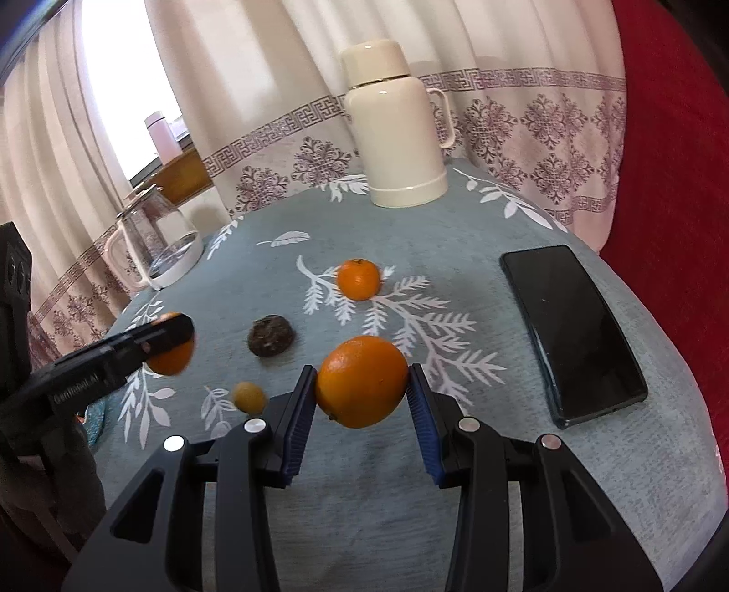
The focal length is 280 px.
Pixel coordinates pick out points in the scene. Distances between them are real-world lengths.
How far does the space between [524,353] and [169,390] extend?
0.338 meters

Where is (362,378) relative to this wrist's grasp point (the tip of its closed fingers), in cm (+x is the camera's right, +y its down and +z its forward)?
(-0.1, -0.7, -2.6)

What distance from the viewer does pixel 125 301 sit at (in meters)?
0.682

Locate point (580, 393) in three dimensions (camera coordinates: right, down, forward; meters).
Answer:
(0.132, 0.056, 0.125)

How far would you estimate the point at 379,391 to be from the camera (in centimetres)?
10.3

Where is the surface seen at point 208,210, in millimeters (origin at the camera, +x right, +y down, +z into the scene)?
(-410, -240, 641)

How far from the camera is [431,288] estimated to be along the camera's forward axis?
24.1 centimetres

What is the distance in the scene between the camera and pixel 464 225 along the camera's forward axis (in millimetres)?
296

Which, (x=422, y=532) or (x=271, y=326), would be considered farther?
(x=271, y=326)

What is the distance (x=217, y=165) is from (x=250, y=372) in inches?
19.72

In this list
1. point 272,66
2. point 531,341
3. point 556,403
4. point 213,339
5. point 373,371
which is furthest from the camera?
point 272,66

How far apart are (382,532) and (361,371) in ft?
0.322

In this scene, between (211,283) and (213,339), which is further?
(211,283)

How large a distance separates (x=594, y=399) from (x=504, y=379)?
6.5cm

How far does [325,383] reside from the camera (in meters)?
0.105

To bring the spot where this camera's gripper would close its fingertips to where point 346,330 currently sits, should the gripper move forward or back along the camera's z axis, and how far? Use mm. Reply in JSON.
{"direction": "forward", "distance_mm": 104}

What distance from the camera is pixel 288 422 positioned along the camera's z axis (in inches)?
3.09

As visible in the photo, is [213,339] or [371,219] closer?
[213,339]

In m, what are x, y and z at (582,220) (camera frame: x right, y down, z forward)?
(0.688, -0.250, 0.651)

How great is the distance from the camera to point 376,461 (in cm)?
14.7

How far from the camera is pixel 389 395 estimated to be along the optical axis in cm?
10.5

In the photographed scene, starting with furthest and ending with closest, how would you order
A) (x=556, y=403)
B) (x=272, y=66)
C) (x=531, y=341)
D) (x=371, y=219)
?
(x=272, y=66) → (x=371, y=219) → (x=531, y=341) → (x=556, y=403)

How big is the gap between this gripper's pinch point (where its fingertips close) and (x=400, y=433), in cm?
5.7

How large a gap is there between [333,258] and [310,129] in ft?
1.242

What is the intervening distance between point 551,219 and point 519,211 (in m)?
0.041

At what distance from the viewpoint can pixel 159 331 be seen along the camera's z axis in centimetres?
13.2

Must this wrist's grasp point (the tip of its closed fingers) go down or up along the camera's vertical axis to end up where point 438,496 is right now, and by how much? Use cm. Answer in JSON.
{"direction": "down", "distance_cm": 7.0}
